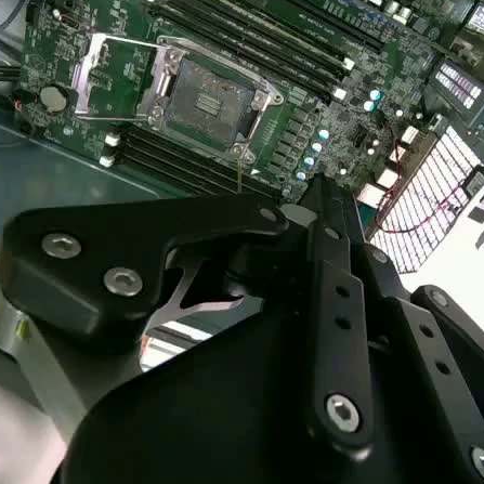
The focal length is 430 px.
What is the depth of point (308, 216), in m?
0.137
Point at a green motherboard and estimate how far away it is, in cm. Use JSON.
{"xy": [277, 79], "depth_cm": 32.9}
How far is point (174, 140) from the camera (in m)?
0.358
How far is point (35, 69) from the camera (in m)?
0.333
